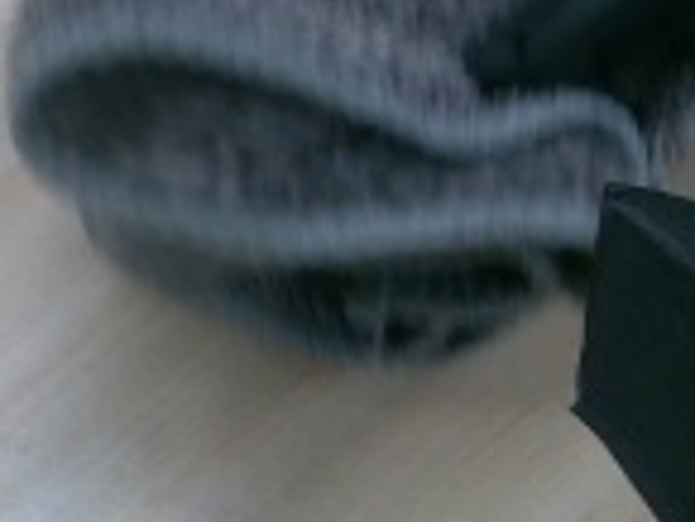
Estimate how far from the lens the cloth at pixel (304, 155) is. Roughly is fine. 14 cm
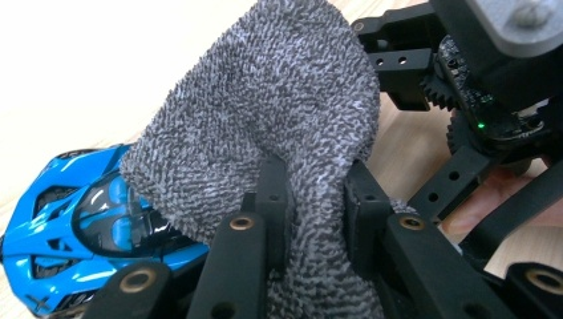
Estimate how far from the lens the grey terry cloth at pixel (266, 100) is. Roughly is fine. 10 cm
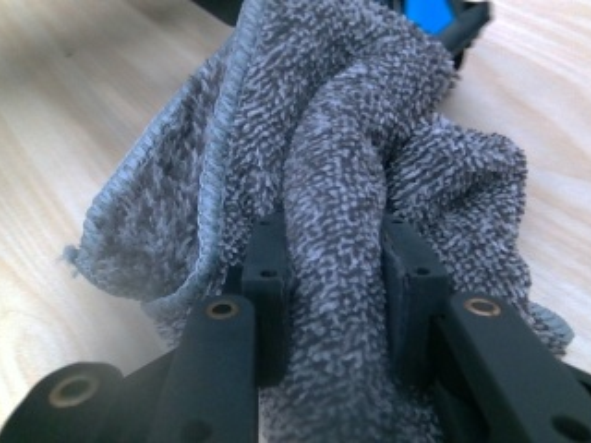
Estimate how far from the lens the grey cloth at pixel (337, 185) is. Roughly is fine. 8 cm
